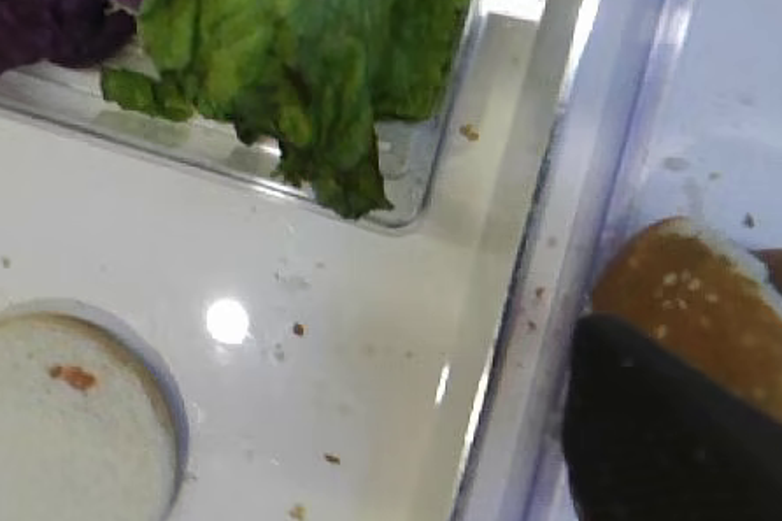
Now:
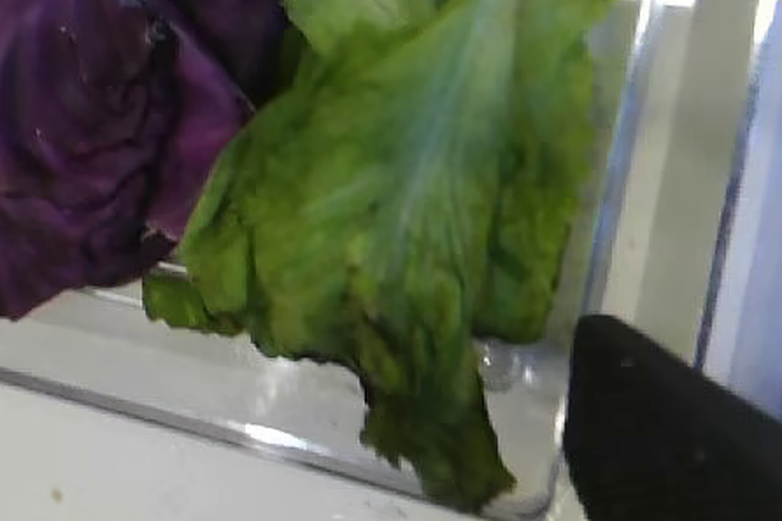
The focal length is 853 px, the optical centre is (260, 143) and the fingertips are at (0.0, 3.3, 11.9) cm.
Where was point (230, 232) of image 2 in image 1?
[181, 2]
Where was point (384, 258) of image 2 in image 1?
[306, 16]
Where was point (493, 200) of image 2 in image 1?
out of view
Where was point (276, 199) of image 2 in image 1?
out of view
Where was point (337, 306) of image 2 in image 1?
[264, 60]
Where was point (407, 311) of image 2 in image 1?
[321, 67]
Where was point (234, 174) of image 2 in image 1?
out of view
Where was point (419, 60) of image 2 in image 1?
out of view
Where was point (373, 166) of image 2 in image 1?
out of view
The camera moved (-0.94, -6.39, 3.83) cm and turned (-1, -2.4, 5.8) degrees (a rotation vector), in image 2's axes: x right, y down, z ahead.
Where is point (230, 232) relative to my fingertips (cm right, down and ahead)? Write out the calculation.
Match in image 1: (181, 2)
Lens distortion: small
With the camera's turn undone = (181, 2) rotated by (1, 2.4, -5.8) degrees = (202, -6)
Shift in y = -6 − 232 = -238 px
Pixels from centre = -6 − 143 = -149 px
Depth = (focal length × move down − pixels from centre × move ahead) ÷ shift = (853 × (-6.39) − (-149) × 3.83) ÷ (-238) = (-5450.67 − (-570.67)) ÷ (-238) = -4880 ÷ (-238) = 20.5 cm
Right of the camera = (x − centre x) × depth ÷ focal length = (230 − 260) × 20.5 ÷ 853 = -0.7 cm
Down from the camera = (y − centre y) × depth ÷ focal length = (232 − 143) × 20.5 ÷ 853 = 2.1 cm
Offset = (right, down, depth) − fingertips = (-0.7, 2.1, 20.5) − (0.0, 3.3, 11.9) = (-0.7, -1.2, 8.6) cm
Is that point where the fingertips would close? no
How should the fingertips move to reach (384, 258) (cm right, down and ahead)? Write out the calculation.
Match in image 1: (306, 16)
Lens distortion: small
With the camera's turn undone = (306, 16) rotated by (1, 2.4, -5.8) degrees = (328, -5)
Shift in y = -5 − 258 = -263 px
Pixels from centre = -5 − 143 = -148 px
Depth = (focal length × move down − pixels from centre × move ahead) ÷ shift = (853 × (-6.39) − (-148) × 3.83) ÷ (-263) = (-5450.67 − (-566.84)) ÷ (-263) = -4883.83 ÷ (-263) = 18.6 cm
Right of the camera = (x − centre x) × depth ÷ focal length = (384 − 260) × 18.6 ÷ 853 = 2.7 cm
Down from the camera = (y − centre y) × depth ÷ focal length = (258 − 143) × 18.6 ÷ 853 = 2.5 cm
Offset = (right, down, depth) − fingertips = (2.7, 2.5, 18.6) − (0.0, 3.3, 11.9) = (2.7, -0.8, 6.7) cm
Is that point where the fingertips would close? no
